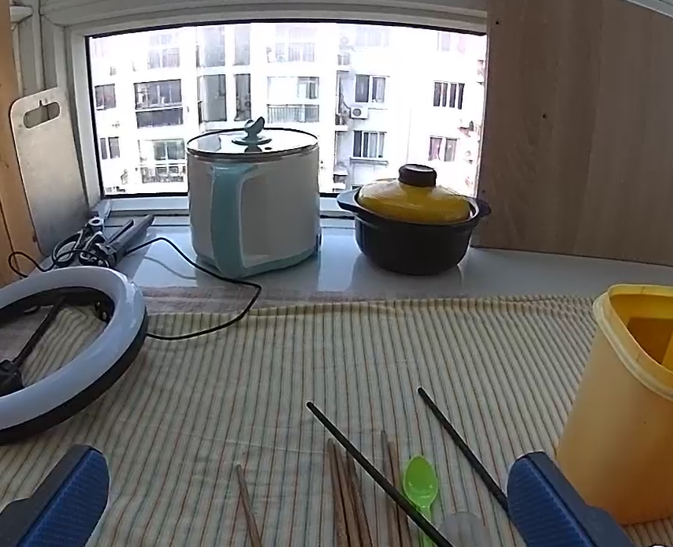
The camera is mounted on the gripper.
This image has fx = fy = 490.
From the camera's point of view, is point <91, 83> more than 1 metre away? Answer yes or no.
no
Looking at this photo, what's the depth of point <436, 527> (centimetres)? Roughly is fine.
The camera is 28 centimetres from point <436, 527>.
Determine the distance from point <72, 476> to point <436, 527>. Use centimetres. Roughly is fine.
It's about 27 centimetres.
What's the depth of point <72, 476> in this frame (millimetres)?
83 millimetres or so.
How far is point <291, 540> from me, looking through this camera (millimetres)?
Looks like 272 millimetres.
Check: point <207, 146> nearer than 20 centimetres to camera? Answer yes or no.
no
